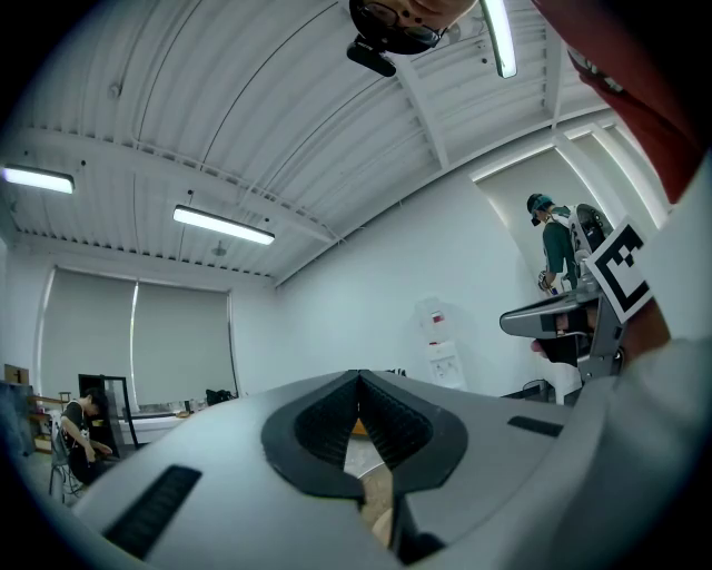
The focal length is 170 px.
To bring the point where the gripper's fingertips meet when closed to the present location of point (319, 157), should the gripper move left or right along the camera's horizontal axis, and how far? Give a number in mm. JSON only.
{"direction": "left", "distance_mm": 430}

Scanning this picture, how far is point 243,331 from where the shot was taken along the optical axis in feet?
9.36

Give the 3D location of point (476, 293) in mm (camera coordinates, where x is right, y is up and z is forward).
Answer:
(1296, -66, 1606)

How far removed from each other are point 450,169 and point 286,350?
431.7cm

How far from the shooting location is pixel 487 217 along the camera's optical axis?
157.4cm

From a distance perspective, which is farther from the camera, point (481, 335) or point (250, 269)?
point (250, 269)

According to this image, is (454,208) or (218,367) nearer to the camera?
(454,208)

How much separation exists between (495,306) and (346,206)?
2.40 meters

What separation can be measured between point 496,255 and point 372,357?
202.5 cm

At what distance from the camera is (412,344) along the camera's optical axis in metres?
1.97

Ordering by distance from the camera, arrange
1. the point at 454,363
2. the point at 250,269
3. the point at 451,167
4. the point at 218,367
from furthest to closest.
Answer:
the point at 250,269, the point at 218,367, the point at 451,167, the point at 454,363

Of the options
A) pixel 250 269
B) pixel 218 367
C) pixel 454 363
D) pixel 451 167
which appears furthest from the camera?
pixel 250 269

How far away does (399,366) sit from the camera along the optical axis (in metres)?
2.02

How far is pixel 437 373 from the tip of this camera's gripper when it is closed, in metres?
1.75

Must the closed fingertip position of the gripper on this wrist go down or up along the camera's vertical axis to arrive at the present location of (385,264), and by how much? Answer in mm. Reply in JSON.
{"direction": "up", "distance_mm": 373}

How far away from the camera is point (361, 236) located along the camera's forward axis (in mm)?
2608

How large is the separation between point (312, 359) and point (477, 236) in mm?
3225

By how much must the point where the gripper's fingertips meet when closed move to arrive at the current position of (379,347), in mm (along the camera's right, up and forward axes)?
(301, -781, 2112)

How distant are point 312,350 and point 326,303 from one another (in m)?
0.95

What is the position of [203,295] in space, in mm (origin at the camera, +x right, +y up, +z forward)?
(-2870, -155, 2482)

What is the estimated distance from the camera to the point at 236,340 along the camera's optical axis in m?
2.70

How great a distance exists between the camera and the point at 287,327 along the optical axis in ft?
11.52

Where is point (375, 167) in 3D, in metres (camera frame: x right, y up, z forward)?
(0.226, 1.500, 1.839)

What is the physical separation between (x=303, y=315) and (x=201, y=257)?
2284mm

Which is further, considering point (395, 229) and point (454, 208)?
point (395, 229)

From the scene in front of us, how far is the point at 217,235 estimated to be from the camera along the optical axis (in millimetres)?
2409

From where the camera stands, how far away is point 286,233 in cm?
282.9
